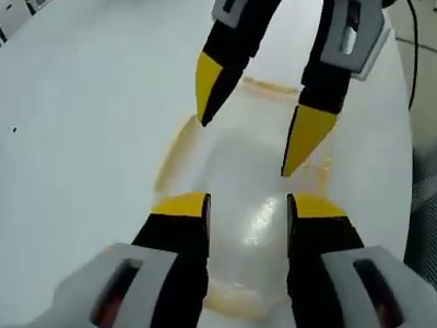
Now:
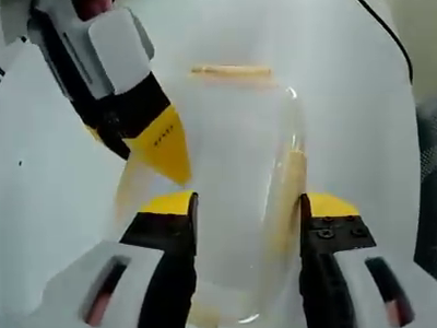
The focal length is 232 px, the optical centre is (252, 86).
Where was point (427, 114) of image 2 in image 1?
[422, 152]
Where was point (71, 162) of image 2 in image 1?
[76, 140]
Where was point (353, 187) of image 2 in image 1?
[355, 204]
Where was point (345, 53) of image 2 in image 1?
[359, 91]
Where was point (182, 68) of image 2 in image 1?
hidden
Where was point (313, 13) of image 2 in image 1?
hidden
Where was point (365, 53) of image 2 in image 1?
[376, 93]
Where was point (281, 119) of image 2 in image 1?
hidden
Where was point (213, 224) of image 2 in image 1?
[226, 223]
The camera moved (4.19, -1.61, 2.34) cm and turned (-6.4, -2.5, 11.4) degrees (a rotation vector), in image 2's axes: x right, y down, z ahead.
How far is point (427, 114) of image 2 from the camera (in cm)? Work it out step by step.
Match in image 1: (422, 152)
Lens distortion: too large to triangulate
Estimated depth ≈ 18.8 cm
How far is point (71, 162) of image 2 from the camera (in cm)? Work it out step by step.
Match in image 1: (76, 140)
Lens distortion: too large to triangulate
Estimated depth ≈ 24.0 cm
